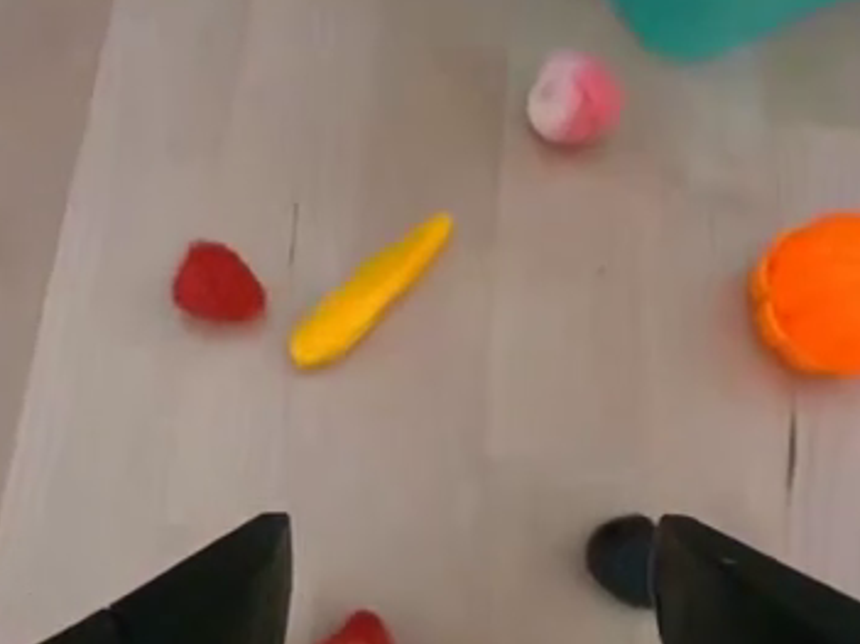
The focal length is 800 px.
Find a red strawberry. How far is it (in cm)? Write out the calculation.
Position in the image: (219, 295)
Opposite edges: (175, 282), (258, 282)
Size in the image = 258 - 175 = 83 px
Real size ≈ 2.4 cm
Distance = focal length × real size / size in the image = 800 × 2.4 / 83 = 23.1 cm
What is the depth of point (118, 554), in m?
0.218
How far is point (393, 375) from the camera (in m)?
0.243
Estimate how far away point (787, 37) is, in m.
0.298
